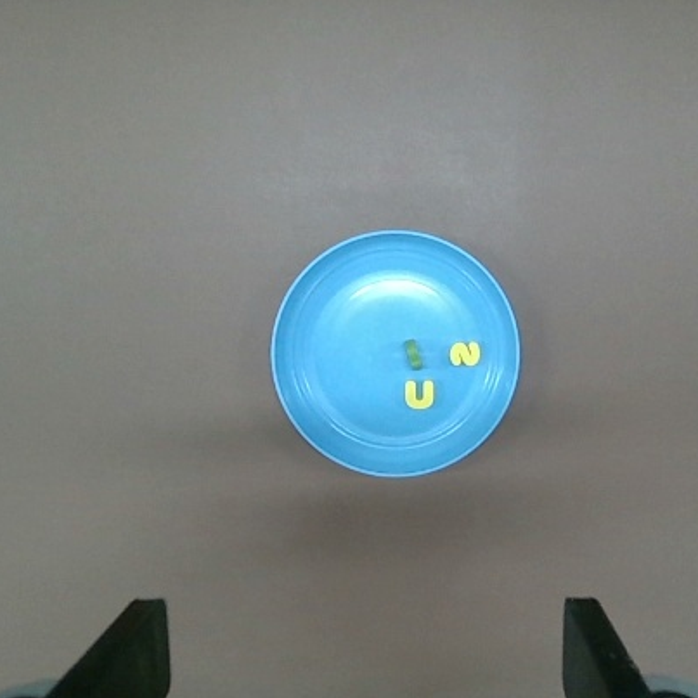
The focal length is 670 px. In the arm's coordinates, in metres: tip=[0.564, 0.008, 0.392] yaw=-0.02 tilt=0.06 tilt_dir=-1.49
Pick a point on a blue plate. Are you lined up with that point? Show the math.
Blue plate: pixel (395, 343)
Going straight down, the gripper lands at: (395, 366)
Error right in the image ≈ 0.001 m
Error up in the image ≈ 0.018 m
Image right, in the arm's axes = (cos(yaw), sin(yaw)) = (cos(-0.02), sin(-0.02)) = (1.000, -0.020)
Image up, in the arm's axes = (-sin(yaw), cos(yaw)) = (0.020, 1.000)
Move = error right * image right + error up * image up = 0.001 * (1.000, -0.020) + 0.018 * (0.020, 1.000) = (0.001, 0.018) m
New position = tip + move = (0.564, 0.008) + (0.001, 0.018) = (0.565, 0.026) m
Length of the move = sqrt(0.001^2 + 0.018^2) = 0.018 m
Lined up (within 0.02 m)? 0.018 < 0.02, so yes
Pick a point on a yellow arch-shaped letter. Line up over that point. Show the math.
Yellow arch-shaped letter: pixel (426, 399)
Going straight down, the gripper lands at: (395, 366)
Error right in the image ≈ 0.025 m
Error up in the image ≈ -0.028 m
Image right, in the arm's axes = (cos(yaw), sin(yaw)) = (cos(-0.02), sin(-0.02)) = (1.000, -0.020)
Image up, in the arm's axes = (-sin(yaw), cos(yaw)) = (0.020, 1.000)
Move = error right * image right + error up * image up = 0.025 * (1.000, -0.020) + (-0.028) * (0.020, 1.000) = (0.024, -0.029) m
New position = tip + move = (0.564, 0.008) + (0.024, -0.029) = (0.588, -0.021) m
Length of the move = sqrt(0.024^2 + (-0.029)^2) = 0.038 m
Lined up to begin with (within 0.02 m)? 0.038 >= 0.02, so no
